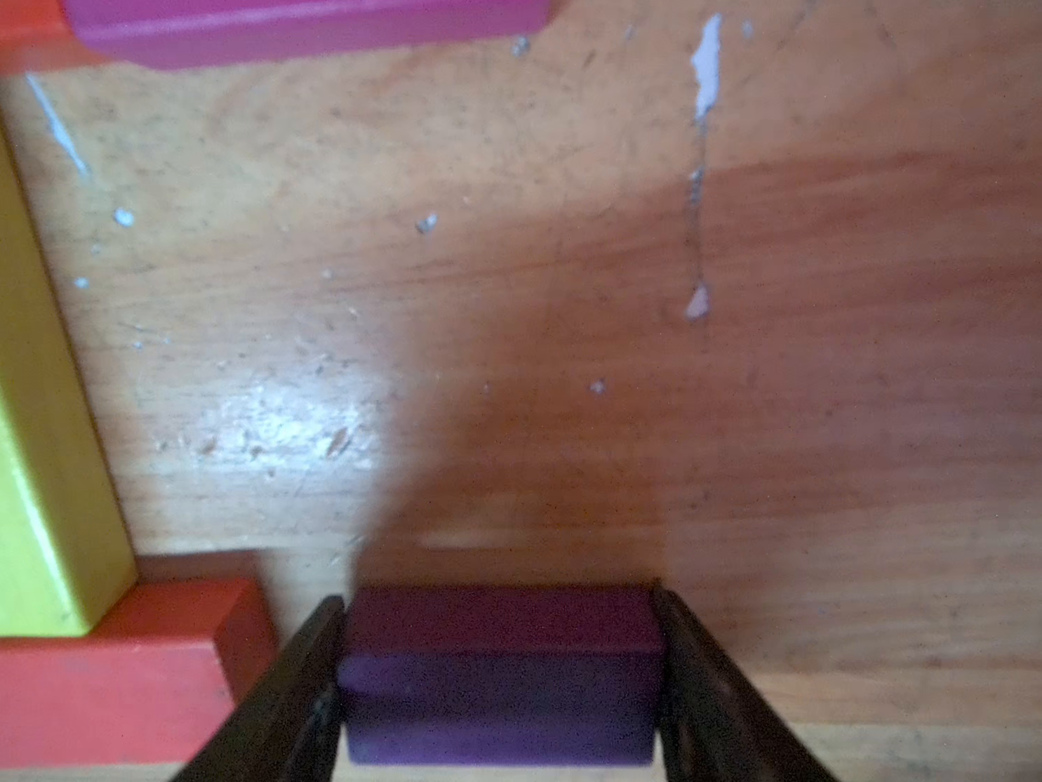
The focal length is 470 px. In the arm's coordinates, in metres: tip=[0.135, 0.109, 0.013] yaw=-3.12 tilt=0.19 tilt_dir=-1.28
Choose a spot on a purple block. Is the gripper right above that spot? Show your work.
Purple block: pixel (498, 625)
Going straight down, the gripper lands at: (504, 621)
Offset right in the image ≈ -0.001 m
Offset up in the image ≈ 0.006 m
Image right, in the arm's axes = (cos(yaw), sin(yaw)) = (cos(-3.12), sin(-3.12)) = (-1.000, -0.022)
Image up, in the arm's axes = (-sin(yaw), cos(yaw)) = (0.022, -1.000)
Move = offset right * image right + offset up * image up = -0.001 * (-1.000, -0.022) + 0.006 * (0.022, -1.000) = (0.001, -0.006) m
New position = tip + move = (0.135, 0.109) + (0.001, -0.006) = (0.136, 0.103) m
Distance to move = sqrt(0.001^2 + (-0.006)^2) = 0.006 m
Lined up (within 0.02 m)? 0.006 < 0.02, so yes
